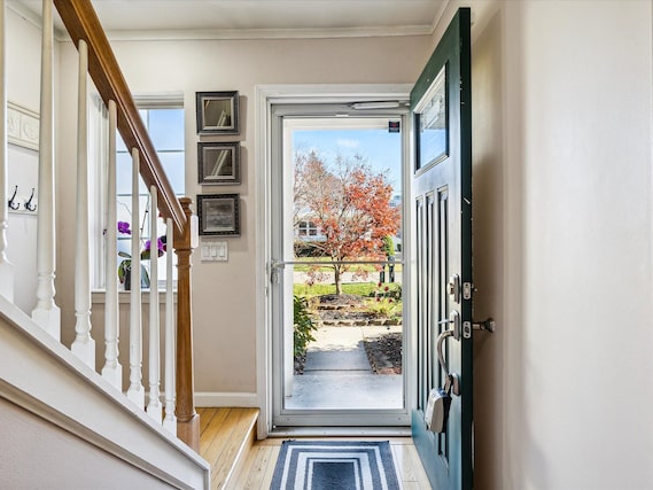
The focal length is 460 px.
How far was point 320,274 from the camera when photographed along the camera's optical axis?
2991 millimetres

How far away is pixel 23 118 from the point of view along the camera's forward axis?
255 cm

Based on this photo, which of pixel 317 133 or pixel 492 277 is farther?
pixel 317 133

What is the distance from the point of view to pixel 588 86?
3.44 ft

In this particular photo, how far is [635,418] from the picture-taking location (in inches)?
34.6

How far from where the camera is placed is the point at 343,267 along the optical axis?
2.97 meters

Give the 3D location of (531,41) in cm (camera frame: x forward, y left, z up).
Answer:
(135, -61, 61)

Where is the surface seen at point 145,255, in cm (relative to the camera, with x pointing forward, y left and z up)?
(285, 111, -6)

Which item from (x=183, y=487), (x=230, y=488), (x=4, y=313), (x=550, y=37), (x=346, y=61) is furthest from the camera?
(x=346, y=61)

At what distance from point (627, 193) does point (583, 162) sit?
0.20 meters

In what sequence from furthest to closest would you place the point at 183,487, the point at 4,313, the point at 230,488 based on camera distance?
the point at 230,488 > the point at 183,487 > the point at 4,313

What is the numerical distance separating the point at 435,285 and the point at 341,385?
1.22 m

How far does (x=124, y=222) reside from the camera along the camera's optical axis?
2891mm

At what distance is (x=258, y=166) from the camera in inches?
110

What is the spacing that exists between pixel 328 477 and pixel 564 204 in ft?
6.07

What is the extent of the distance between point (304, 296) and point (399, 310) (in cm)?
62

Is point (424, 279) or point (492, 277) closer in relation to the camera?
point (492, 277)

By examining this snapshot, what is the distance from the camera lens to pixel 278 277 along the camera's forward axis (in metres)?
2.95

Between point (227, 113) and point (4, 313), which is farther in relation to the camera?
point (227, 113)

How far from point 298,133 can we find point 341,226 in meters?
0.66

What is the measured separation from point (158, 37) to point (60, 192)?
3.67ft

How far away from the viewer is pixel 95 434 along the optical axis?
1.06 metres

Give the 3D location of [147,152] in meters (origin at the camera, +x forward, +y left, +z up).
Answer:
(1.41, 0.54, 0.28)
